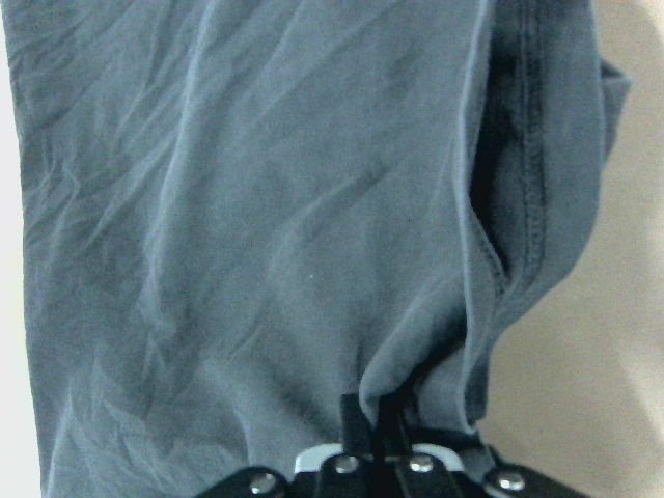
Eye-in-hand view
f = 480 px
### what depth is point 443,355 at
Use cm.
I'd estimate 15 cm.

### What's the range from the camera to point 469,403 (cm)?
It's about 15 cm away.

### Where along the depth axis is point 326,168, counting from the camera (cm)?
Maybe 20 cm.

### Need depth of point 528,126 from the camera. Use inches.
6 in or so.

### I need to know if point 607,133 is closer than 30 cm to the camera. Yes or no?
yes

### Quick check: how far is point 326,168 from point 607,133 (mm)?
approx 103 mm

